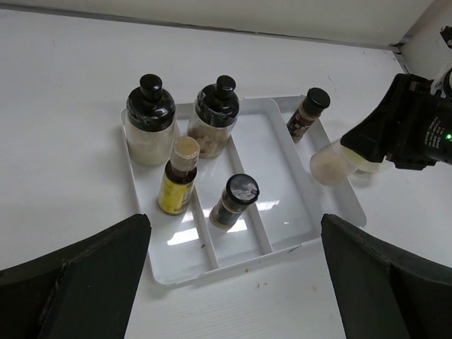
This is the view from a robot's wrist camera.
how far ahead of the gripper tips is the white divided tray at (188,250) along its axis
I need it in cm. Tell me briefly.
Around 11.0 cm forward.

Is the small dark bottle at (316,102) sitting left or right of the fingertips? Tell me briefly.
That's right.

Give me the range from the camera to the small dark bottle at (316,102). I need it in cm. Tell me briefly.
It's 46.3 cm away.

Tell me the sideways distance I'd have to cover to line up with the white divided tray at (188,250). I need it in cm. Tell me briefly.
Roughly 7.2 cm to the left.

